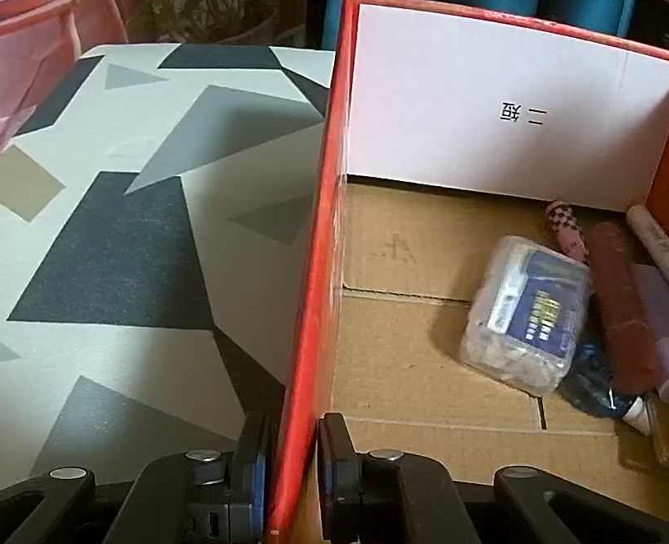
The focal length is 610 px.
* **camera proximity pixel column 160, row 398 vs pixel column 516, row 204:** pixel column 160, row 398
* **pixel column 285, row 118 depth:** 44.1 cm
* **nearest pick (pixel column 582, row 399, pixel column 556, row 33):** pixel column 582, row 399
